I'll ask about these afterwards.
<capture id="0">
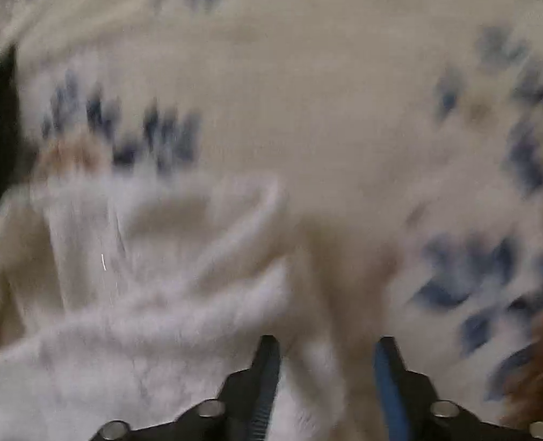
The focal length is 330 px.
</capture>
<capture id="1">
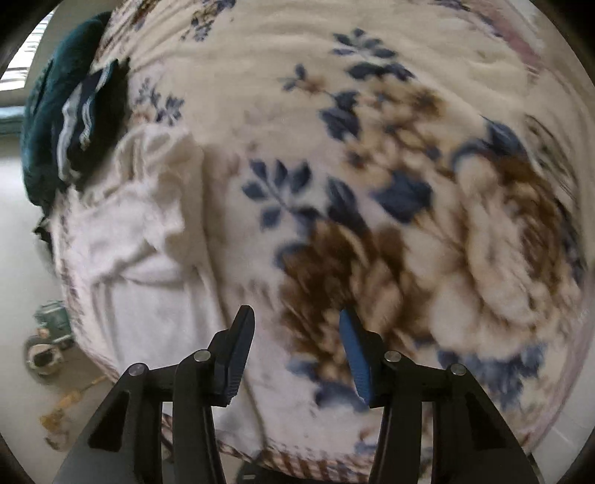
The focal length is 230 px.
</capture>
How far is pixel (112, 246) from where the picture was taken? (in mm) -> 276 millimeters
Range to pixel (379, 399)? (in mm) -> 61 millimeters
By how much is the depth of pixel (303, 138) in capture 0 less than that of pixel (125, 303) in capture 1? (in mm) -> 163 millimeters
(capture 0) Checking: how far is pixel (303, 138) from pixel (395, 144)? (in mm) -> 32 millimeters
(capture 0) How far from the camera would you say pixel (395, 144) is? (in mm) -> 108 millimeters
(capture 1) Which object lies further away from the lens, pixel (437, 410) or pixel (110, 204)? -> Pixel (110, 204)
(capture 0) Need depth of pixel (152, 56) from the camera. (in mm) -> 140 millimeters
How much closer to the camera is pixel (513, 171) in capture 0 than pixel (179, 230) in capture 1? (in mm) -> 106 millimeters
